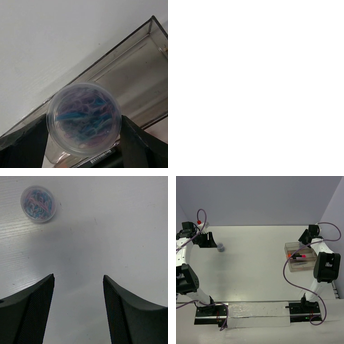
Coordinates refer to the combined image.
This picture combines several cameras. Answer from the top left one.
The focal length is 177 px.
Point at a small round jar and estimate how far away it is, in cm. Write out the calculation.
Location: (83, 114)
Endpoints: (84, 82), (84, 157)
Size in pixels = 157 - 82 = 75 px
Real size ≈ 6.1 cm
Distance = focal length × real size / size in pixels = 177 × 6.1 / 75 = 14.4 cm
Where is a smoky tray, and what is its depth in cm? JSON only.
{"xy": [154, 58], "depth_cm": 21.1}
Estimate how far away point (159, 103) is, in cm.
21.6
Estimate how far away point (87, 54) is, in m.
0.233
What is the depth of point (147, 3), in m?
0.204
